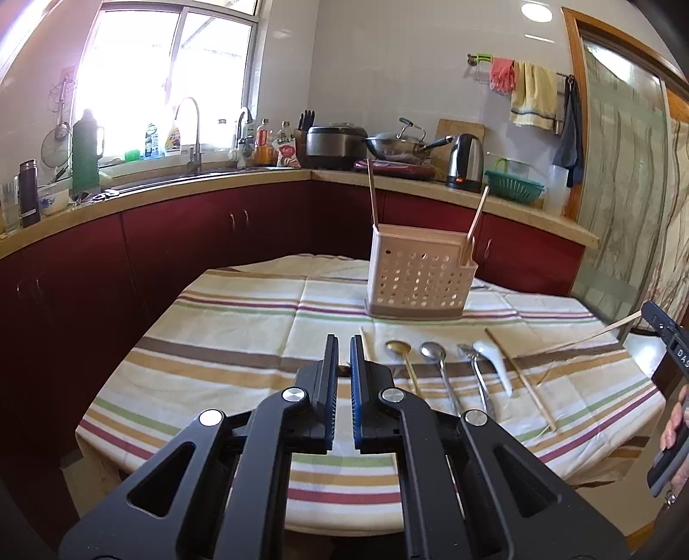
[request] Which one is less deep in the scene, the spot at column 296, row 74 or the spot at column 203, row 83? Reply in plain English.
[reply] Pretty sure it's the spot at column 203, row 83.
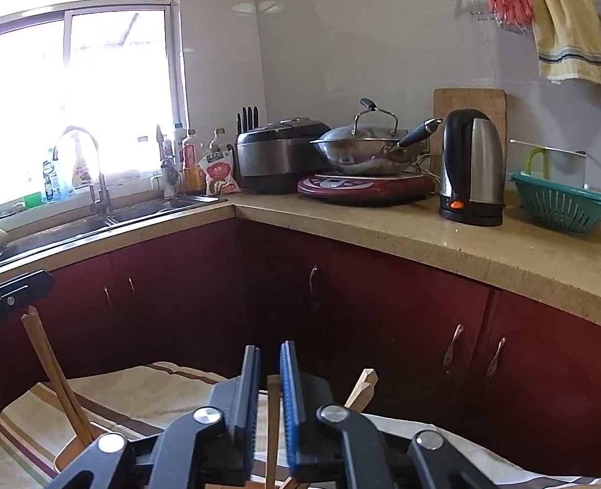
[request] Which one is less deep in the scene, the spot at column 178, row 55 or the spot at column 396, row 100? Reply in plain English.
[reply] Pretty sure it's the spot at column 396, row 100.
